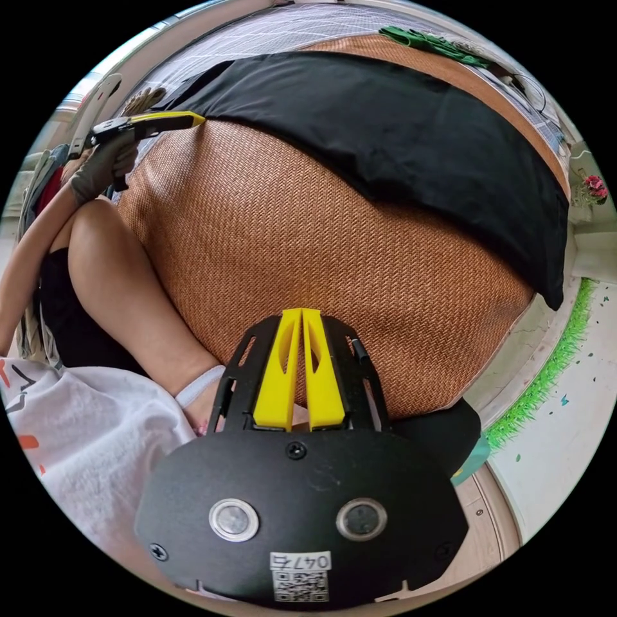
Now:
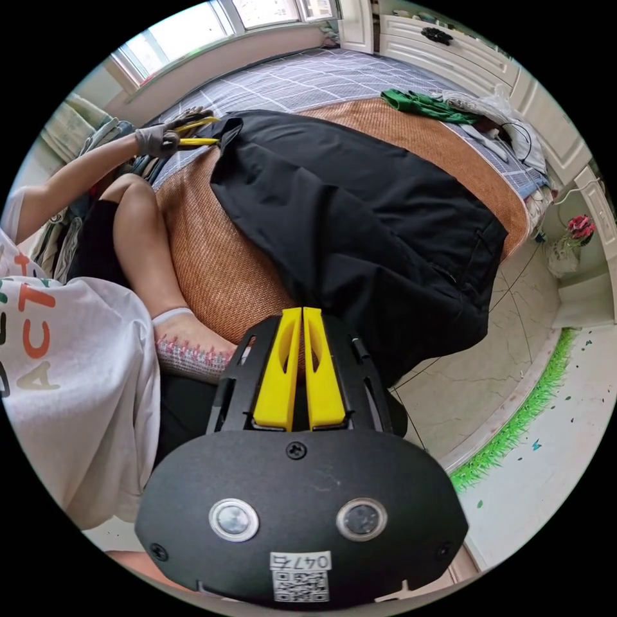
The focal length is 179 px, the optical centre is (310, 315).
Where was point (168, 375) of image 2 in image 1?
hidden
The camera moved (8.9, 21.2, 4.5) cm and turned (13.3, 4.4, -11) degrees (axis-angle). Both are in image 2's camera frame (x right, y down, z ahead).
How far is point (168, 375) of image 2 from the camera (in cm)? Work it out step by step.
Match in image 1: hidden, so can't triangulate
Depth: about 31.0 cm
